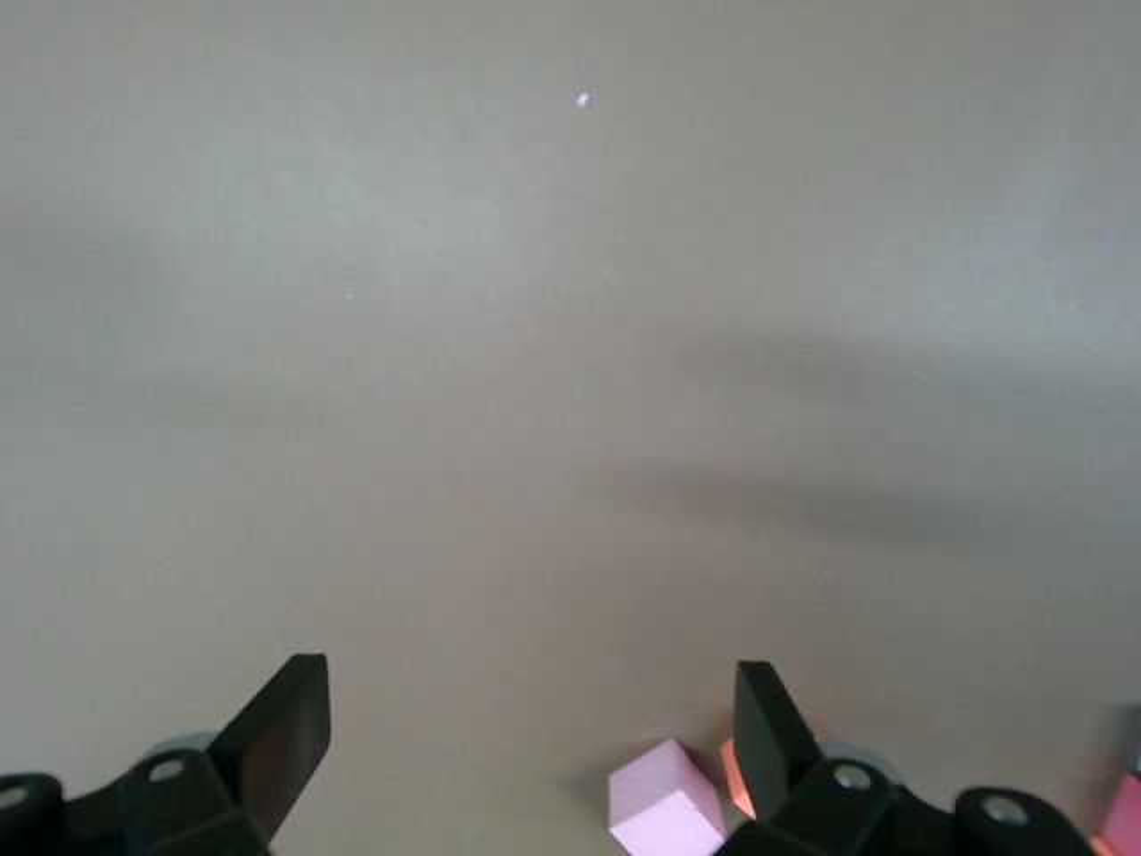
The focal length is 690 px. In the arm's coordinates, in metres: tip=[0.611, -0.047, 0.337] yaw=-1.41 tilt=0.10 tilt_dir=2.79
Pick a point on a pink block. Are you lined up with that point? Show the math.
Pink block: at (664, 803)
Spot straight below the gripper: (585, 437)
Error right in the image ≈ 0.053 m
Error up in the image ≈ -0.260 m
Image right, in the arm's axes = (cos(yaw), sin(yaw)) = (cos(-1.41), sin(-1.41)) = (0.160, -0.987)
Image up, in the arm's axes = (-sin(yaw), cos(yaw)) = (0.987, 0.160)
Move = error right × image right + error up × image up = 0.053 × (0.160, -0.987) + (-0.260) × (0.987, 0.160) = (-0.248, -0.094) m
Target = tip + move = (0.611, -0.047) + (-0.248, -0.094) = (0.363, -0.141) m
Distance to move = √((-0.248)² + (-0.094)²) = 0.265 m
Lined up (within 0.02 m)? 0.265 ≥ 0.02, so no
